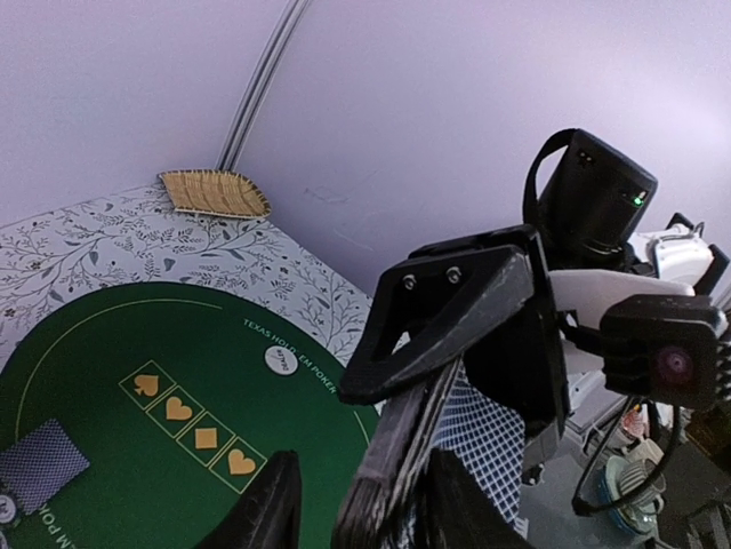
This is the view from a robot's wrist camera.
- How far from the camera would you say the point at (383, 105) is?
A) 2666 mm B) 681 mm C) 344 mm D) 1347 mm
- B)
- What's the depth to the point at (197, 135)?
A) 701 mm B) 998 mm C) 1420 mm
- A)
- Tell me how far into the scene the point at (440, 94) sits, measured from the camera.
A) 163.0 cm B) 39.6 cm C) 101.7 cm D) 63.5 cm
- D)
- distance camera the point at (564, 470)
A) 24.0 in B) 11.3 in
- A)
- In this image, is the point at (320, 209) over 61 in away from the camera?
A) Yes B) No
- B)
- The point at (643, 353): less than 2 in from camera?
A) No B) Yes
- A)
